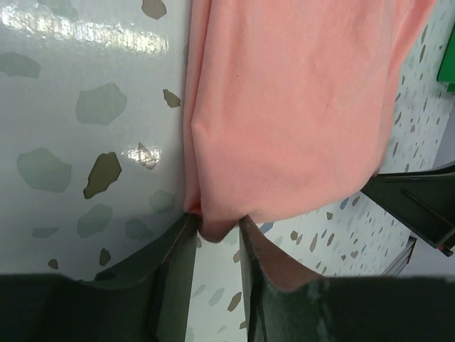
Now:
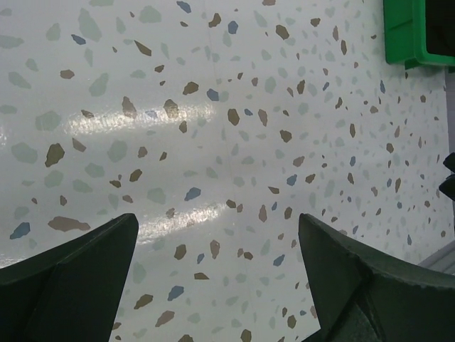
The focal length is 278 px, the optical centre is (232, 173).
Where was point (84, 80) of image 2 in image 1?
[180, 30]
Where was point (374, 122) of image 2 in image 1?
[408, 141]
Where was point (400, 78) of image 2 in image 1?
[435, 98]
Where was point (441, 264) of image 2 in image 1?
[393, 270]
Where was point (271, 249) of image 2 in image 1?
hidden
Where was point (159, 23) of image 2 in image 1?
out of view
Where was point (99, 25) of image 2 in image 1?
out of view
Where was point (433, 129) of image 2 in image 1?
[431, 151]
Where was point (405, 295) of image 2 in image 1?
on the gripper
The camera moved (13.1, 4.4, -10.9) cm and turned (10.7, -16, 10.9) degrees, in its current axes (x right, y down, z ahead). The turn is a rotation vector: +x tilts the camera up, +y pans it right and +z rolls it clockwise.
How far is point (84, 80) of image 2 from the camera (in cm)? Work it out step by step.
Match in image 1: (180, 30)
Lens distortion: small
With the camera's turn undone = (180, 30) rotated by (-10.7, 16, -10.9) degrees = (240, 97)
Parallax in x = 240 - 84 = 156 px
Pixels from centre = 240 - 232 = 8 px
Depth = (focal length * move right - pixels from centre * move ahead) / parallax = (278 * 13.1 - 8 * (-10.9)) / 156 = (3641.8 - (-87.2)) / 156 = 3729 / 156 = 23.9 cm
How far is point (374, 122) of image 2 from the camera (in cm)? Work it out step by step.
Match in image 1: (408, 141)
Lens distortion: small
With the camera's turn undone = (408, 141) rotated by (-10.7, 16, -10.9) degrees = (531, 142)
Parallax in x = 531 - 374 = 157 px
Pixels from centre = 531 - 232 = 299 px
Depth = (focal length * move right - pixels from centre * move ahead) / parallax = (278 * 13.1 - 299 * (-10.9)) / 157 = (3641.8 - (-3259.1)) / 157 = 6900.9 / 157 = 44.0 cm
